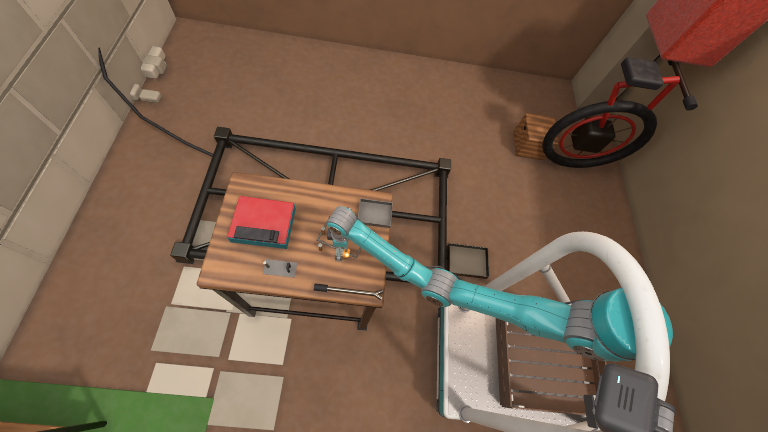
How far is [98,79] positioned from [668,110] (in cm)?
371.3

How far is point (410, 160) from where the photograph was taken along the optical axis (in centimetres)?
249.3

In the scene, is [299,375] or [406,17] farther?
[406,17]

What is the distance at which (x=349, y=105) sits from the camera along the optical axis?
274.4 centimetres

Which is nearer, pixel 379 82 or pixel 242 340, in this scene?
pixel 242 340

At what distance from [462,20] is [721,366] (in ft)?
9.006

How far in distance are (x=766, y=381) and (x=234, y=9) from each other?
4.035 m

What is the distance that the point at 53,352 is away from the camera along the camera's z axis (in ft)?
5.971

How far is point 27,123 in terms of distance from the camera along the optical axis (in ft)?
5.759

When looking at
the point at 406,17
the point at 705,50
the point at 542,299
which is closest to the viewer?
the point at 542,299

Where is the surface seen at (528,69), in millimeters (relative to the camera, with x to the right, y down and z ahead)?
(1270, -1287, 3101)

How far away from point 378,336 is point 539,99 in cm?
238.3

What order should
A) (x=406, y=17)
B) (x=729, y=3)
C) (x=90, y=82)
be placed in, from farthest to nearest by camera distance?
(x=406, y=17) → (x=90, y=82) → (x=729, y=3)

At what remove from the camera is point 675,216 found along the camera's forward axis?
7.413 ft

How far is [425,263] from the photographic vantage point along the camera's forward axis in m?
2.267

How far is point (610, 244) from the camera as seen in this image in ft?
2.843

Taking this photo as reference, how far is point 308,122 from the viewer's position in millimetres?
2629

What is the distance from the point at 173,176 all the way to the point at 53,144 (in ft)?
1.933

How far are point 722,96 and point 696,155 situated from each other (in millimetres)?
347

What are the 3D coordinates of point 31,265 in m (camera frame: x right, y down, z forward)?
(-1.874, 0.263, 1.876)

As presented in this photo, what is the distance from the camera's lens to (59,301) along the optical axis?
1.923 metres

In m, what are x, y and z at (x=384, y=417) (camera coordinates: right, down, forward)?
(0.003, 1.069, 1.873)

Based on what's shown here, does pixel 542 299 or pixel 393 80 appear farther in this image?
pixel 393 80
